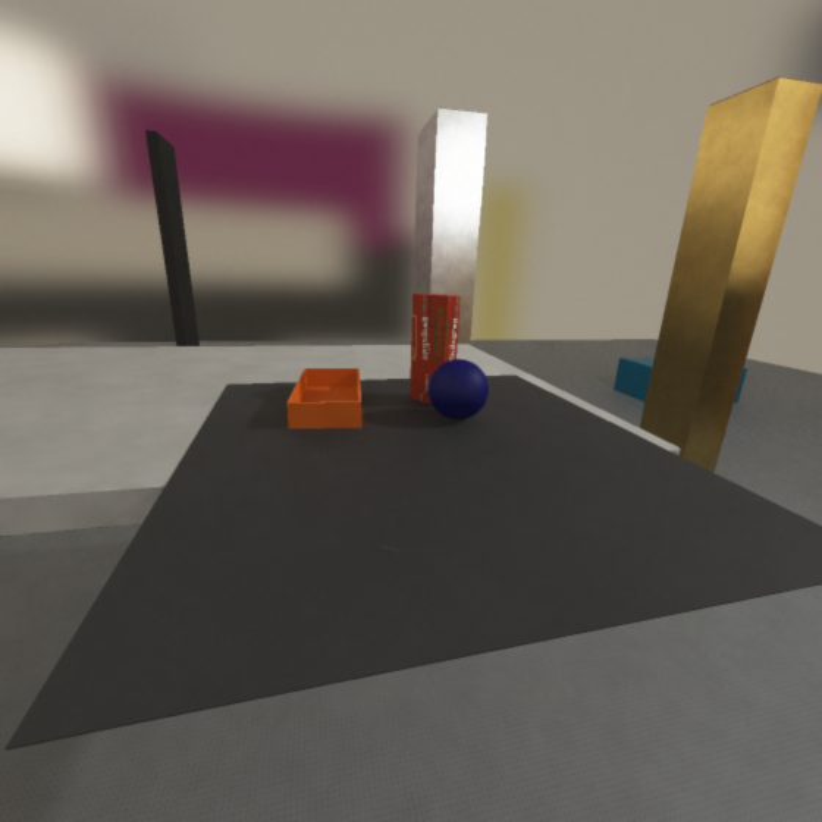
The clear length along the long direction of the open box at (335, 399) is 0.129m.
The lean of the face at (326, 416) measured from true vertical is 0 degrees.
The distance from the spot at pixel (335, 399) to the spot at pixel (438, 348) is 0.120m.
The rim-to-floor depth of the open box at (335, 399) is 0.021m.
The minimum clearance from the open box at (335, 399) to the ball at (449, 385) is 0.062m.
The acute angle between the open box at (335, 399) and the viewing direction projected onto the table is 8 degrees.
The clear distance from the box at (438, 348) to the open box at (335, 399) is 0.054m.
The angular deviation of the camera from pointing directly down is 72 degrees.
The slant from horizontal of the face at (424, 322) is 90 degrees.
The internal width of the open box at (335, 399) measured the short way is 0.058m.
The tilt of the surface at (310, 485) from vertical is 90 degrees.
